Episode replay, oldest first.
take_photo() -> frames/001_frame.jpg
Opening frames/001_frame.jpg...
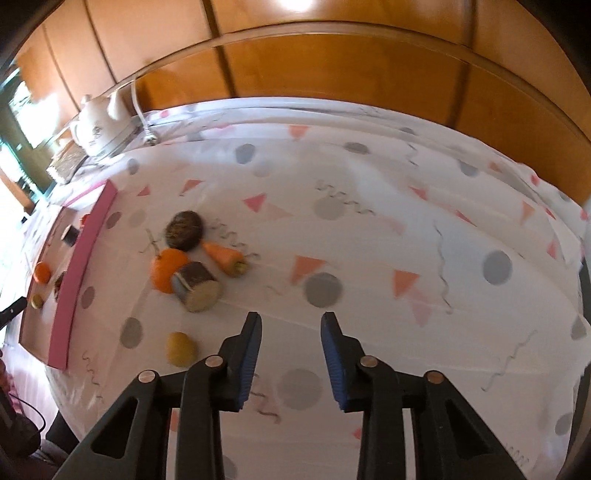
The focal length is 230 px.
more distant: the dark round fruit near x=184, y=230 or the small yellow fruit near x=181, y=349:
The dark round fruit.
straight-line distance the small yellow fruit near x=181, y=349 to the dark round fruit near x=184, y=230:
4in.
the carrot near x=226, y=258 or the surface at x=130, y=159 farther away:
The surface at x=130, y=159.
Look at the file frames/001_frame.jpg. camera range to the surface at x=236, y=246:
8in.
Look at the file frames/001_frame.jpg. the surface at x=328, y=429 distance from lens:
5in.
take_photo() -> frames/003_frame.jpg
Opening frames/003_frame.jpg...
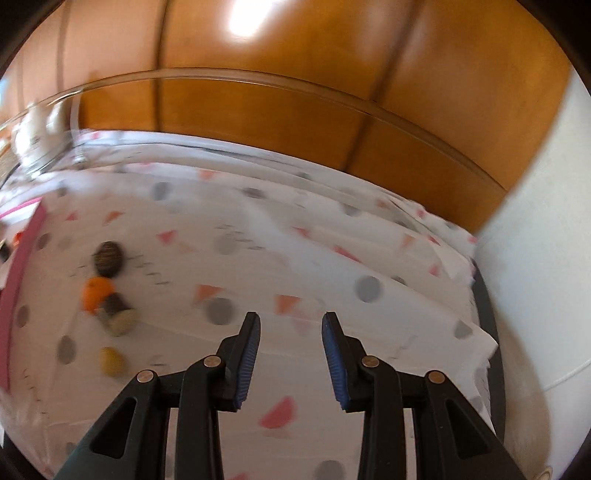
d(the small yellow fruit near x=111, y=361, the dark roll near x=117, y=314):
2in.
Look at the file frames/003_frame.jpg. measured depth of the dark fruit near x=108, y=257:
8in.
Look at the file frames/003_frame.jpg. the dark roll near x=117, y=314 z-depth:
6in.
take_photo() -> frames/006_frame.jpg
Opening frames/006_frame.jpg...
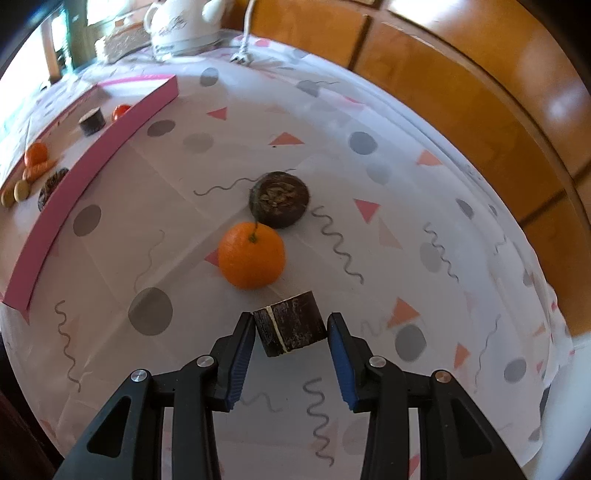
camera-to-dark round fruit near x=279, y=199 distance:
6in.
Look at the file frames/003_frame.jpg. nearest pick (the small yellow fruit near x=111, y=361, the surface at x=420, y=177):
The small yellow fruit near x=111, y=361.
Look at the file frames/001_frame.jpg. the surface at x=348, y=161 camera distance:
9in.
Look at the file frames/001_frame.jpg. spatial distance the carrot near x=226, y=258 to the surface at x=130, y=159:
12in.
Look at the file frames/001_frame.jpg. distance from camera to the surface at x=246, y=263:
7in.
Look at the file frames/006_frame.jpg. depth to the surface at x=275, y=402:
5in.
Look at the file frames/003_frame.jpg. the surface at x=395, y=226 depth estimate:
12in.
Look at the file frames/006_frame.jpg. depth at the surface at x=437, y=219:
8in.
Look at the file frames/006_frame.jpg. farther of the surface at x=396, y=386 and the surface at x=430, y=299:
The surface at x=430, y=299.
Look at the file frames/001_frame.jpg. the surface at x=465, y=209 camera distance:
8in.
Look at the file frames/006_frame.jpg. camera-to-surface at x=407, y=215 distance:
8in.
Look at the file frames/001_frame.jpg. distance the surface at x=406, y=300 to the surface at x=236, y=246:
6in.
